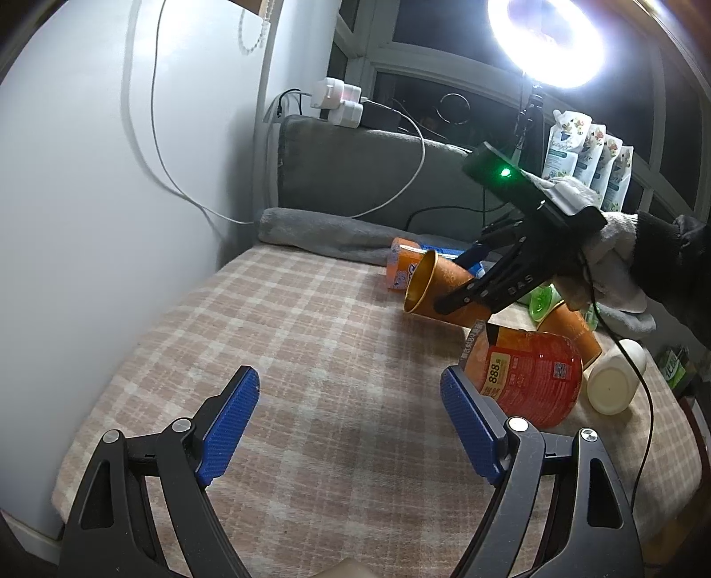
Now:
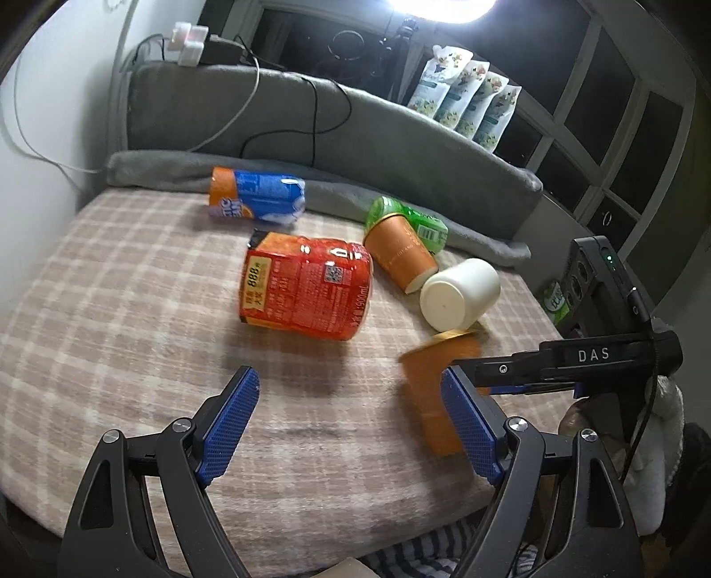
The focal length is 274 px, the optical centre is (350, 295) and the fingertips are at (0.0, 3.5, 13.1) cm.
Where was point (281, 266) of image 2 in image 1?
[518, 363]
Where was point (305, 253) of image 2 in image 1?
[537, 349]
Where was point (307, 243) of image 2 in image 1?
[533, 339]
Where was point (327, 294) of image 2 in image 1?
[553, 389]
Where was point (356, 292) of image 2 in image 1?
[573, 386]
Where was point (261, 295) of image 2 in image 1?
[498, 390]
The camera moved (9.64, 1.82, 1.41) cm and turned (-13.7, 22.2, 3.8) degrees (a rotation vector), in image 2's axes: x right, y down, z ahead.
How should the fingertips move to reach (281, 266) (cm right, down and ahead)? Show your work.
Match in image 1: (518, 363)
Lens distortion: too large to triangulate
Estimated depth ≈ 18.6 cm
Right of the camera = (x - centre x) × depth / focal length = (281 - 350) × 18.6 / 274 = -4.7 cm
Down from the camera = (y - centre y) × depth / focal length = (266 - 295) × 18.6 / 274 = -2.0 cm
From the fingertips = (right, down, depth) - fingertips = (-4.7, -2.0, 18.6) - (0.0, 3.5, 13.1) = (-4.7, -5.5, 5.5) cm
Would the fingertips close on that exact spot? no
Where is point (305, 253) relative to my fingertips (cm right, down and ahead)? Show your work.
Match in image 1: (537, 349)
Lens distortion: too large to triangulate
Estimated depth ≈ 19.5 cm
Right of the camera = (x - centre x) × depth / focal length = (305 - 350) × 19.5 / 274 = -3.2 cm
Down from the camera = (y - centre y) × depth / focal length = (253 - 295) × 19.5 / 274 = -3.0 cm
From the fingertips = (right, down, depth) - fingertips = (-3.2, -3.0, 19.5) - (0.0, 3.5, 13.1) = (-3.2, -6.5, 6.4) cm
Would the fingertips close on that exact spot? no
